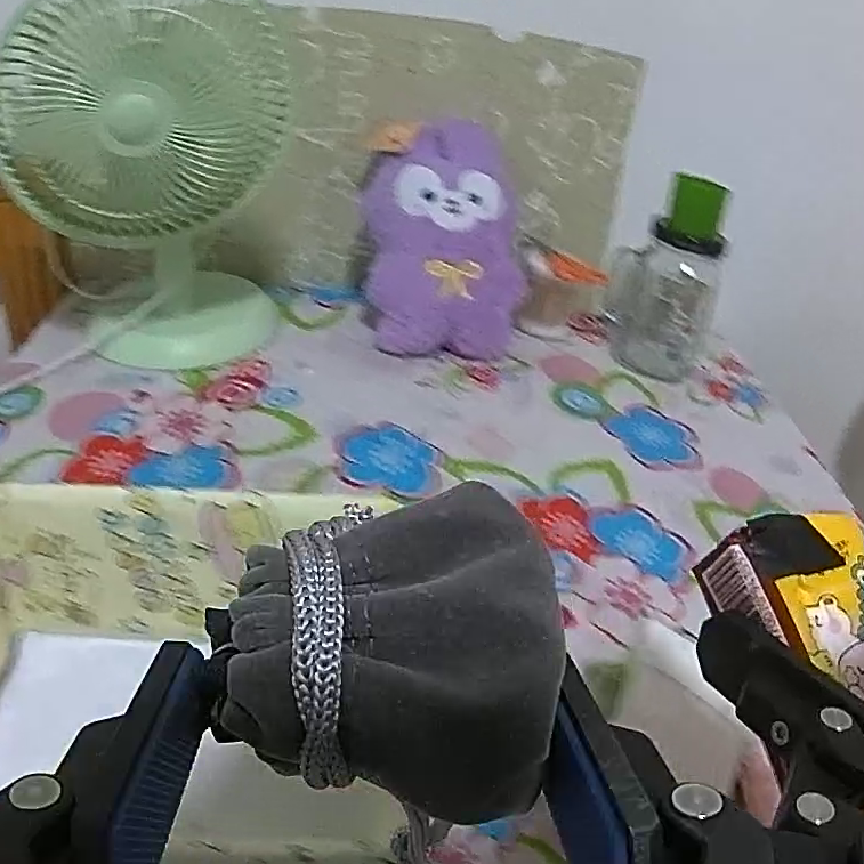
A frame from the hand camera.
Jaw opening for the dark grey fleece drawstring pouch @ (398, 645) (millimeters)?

51 mm

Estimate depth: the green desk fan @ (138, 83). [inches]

14.7 in

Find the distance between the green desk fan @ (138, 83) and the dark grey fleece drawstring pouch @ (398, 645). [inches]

16.2 in

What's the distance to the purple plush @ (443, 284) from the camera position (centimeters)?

56.5 cm

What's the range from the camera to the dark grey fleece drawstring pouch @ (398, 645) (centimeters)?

9.9 cm

